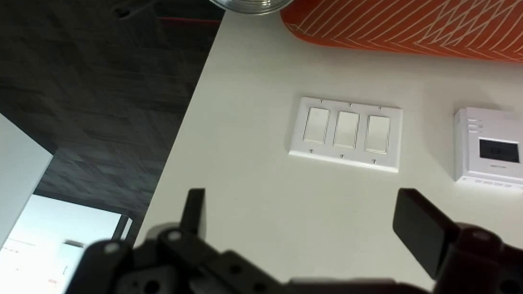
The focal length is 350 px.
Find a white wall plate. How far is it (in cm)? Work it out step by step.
Location: (358, 157)
Edge pixels: (294, 123), (400, 140)
Apparent span = √((400 - 294)² + (140 - 123)²) = 107 px
True span ≈ 16.3 cm
Depth = focal length · true span / apparent span = 350 · 16.3 / 107 = 53.3 cm
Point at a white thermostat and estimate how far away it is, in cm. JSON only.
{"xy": [497, 150], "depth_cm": 48.9}
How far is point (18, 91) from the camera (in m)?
3.135
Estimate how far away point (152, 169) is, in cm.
385.9
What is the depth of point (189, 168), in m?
0.553
